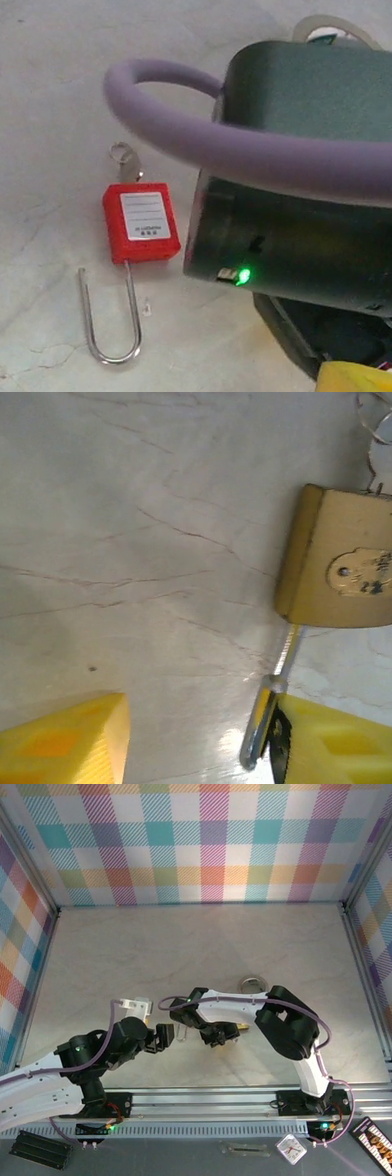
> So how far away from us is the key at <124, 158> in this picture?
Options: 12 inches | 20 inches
12 inches
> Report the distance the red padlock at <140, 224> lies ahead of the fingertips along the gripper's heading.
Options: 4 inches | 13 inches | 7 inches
7 inches
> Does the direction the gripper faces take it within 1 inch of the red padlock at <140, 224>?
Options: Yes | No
No
